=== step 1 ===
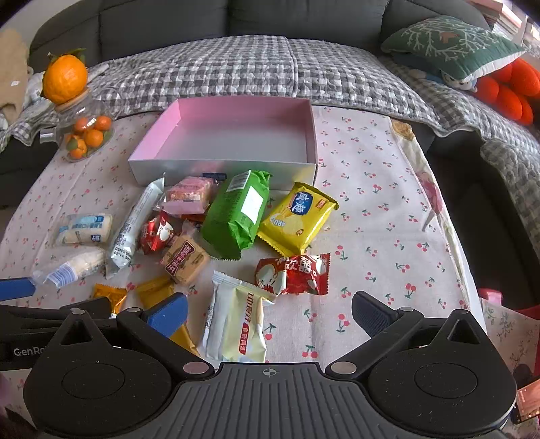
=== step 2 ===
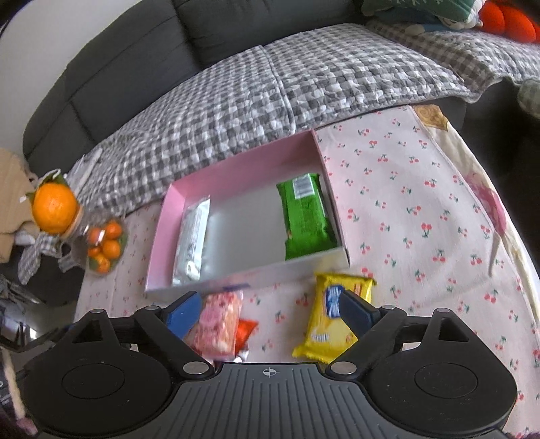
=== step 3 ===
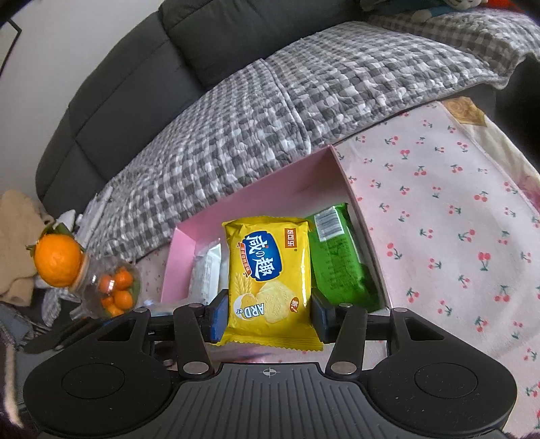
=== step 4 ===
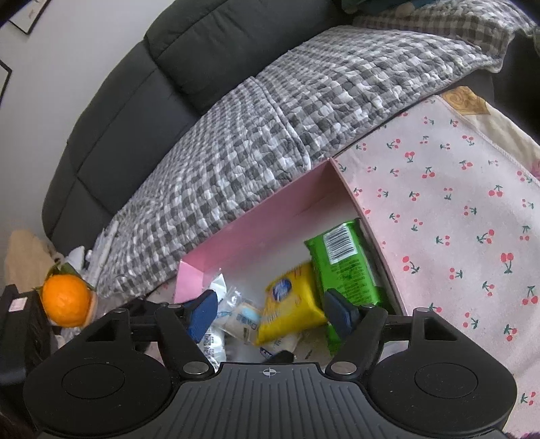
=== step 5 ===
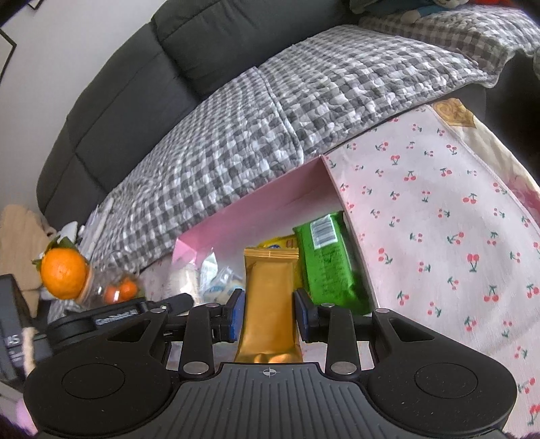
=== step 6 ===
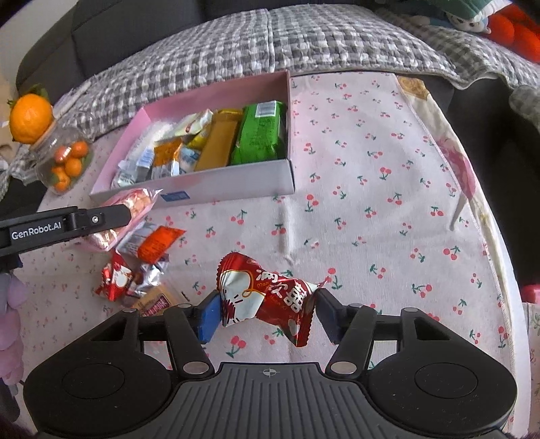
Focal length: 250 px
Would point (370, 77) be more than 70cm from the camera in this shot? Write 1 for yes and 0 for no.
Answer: 0
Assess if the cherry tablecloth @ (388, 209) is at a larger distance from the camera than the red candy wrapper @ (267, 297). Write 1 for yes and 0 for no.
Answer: 1
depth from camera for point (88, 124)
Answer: From where the picture was taken, point (88, 124) is about 39.4cm away.
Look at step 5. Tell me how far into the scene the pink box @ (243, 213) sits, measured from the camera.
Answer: The distance from the camera to the pink box @ (243, 213) is 34.0cm.
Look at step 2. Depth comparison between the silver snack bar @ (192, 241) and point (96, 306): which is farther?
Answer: Comparing how far the silver snack bar @ (192, 241) and point (96, 306) are from the camera, the farther is point (96, 306).
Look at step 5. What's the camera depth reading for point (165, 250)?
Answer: Along the camera's viewing axis, point (165, 250) is 41.2cm out.
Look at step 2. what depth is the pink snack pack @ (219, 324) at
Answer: Looking through the camera, the pink snack pack @ (219, 324) is about 22.6cm away.
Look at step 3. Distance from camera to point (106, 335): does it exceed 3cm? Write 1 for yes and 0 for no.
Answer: 1
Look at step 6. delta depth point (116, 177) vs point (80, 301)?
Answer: Subtracting the depth of point (80, 301) from that of point (116, 177) gives 4.3cm.
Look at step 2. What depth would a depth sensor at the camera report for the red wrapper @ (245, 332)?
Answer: The scene depth at the red wrapper @ (245, 332) is 24.8cm.
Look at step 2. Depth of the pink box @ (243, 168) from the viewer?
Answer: The estimated depth of the pink box @ (243, 168) from the camera is 37.8cm.
